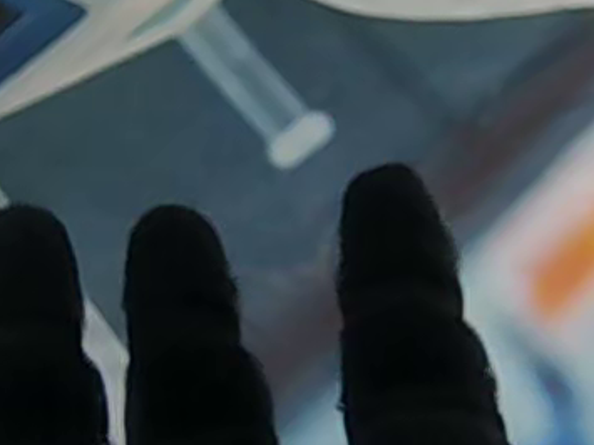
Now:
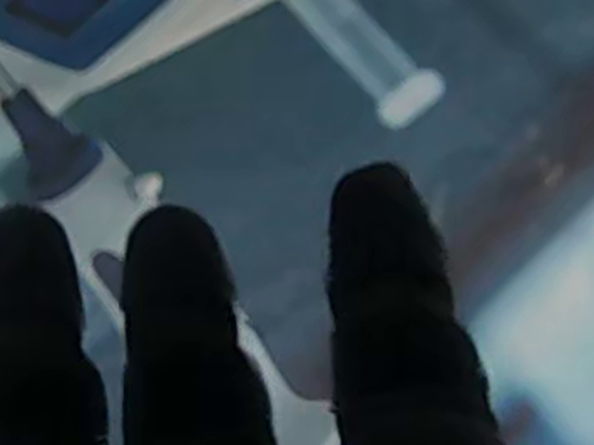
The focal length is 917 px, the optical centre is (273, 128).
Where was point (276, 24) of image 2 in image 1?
[170, 63]
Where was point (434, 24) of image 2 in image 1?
[325, 67]
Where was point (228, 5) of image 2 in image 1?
[123, 43]
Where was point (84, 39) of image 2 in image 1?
out of view
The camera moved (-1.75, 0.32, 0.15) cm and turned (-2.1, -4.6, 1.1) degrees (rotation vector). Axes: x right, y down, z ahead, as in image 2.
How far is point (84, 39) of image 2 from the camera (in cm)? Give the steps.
In image 1: out of view, so can't triangulate
Depth ~ 50.0 cm
